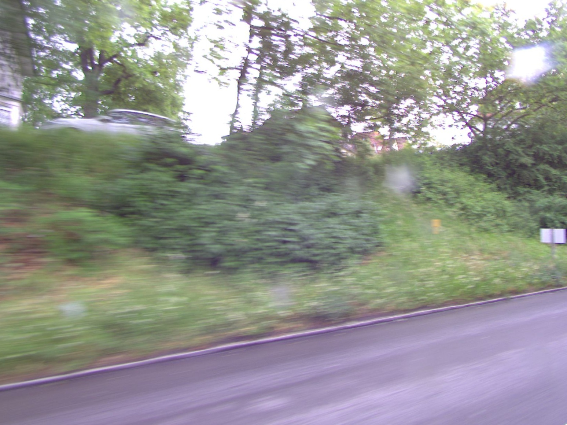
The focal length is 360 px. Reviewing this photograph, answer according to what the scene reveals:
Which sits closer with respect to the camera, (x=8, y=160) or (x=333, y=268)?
(x=333, y=268)

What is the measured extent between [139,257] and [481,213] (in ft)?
38.7

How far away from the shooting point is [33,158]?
27.6 feet

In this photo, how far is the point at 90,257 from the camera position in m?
6.21

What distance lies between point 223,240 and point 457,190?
35.4 feet

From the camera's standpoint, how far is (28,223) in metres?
6.02

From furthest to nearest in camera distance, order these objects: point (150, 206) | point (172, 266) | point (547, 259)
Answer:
1. point (547, 259)
2. point (150, 206)
3. point (172, 266)

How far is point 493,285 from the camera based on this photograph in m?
8.10

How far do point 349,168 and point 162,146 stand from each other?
7.48 m

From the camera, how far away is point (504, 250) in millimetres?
9835

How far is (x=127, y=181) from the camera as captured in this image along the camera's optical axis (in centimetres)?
708

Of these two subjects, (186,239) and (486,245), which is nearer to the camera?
(186,239)

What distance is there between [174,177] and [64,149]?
3468 millimetres

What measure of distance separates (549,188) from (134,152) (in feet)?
54.6

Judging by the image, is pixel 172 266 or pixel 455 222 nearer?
pixel 172 266

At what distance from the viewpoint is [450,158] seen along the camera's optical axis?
16.9 m

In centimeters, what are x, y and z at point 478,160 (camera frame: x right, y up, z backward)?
(912, 234, -1677)

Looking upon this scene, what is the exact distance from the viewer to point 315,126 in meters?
8.17

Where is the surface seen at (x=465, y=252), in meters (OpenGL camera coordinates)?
(5.34, -1.13, -10.52)

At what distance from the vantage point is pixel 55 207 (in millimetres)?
6093

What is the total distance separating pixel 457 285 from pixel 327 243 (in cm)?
292

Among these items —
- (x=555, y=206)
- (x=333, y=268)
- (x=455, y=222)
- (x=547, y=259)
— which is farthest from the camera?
(x=555, y=206)

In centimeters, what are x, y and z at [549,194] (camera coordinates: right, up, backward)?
(996, 65, -1340)
